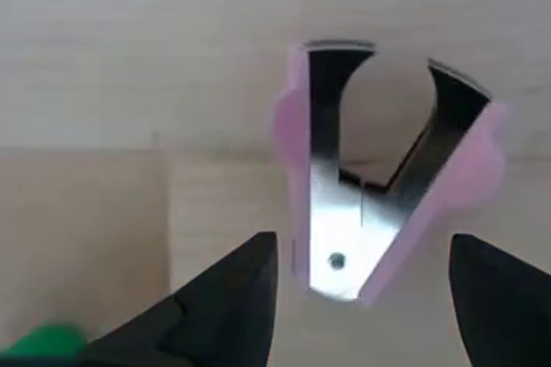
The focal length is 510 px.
* **hand lateral shift for the pink staple remover at pixel (346, 229):** Left by 5 millimetres
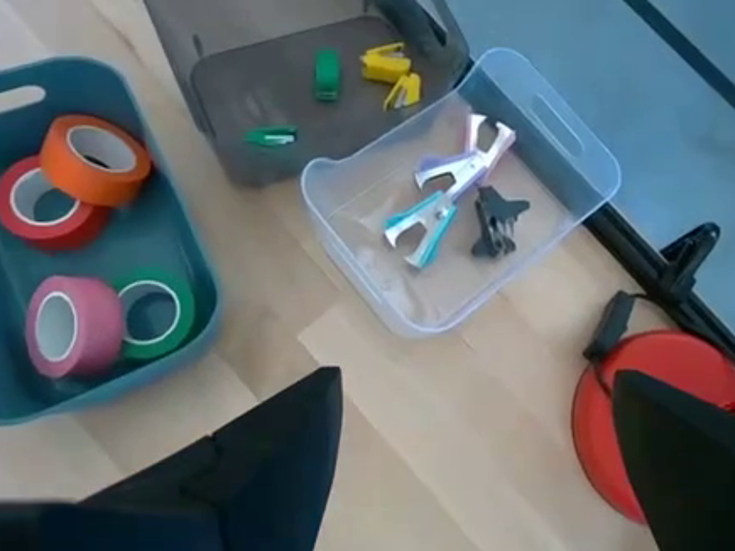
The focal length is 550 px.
* **hand lateral shift for the tape rolls at pixel (98, 158):** Left by 239 millimetres
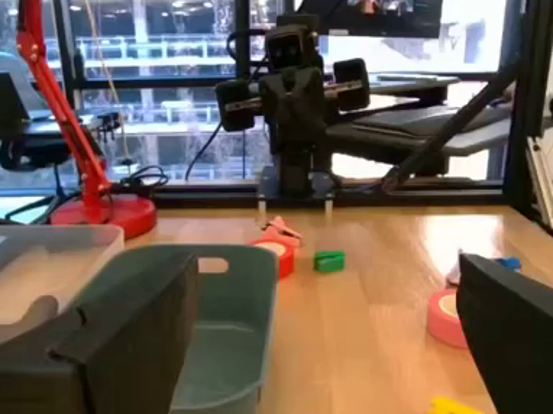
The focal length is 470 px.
* **hand lateral shift for the bin at pixel (226, 345):** Left by 59 millimetres
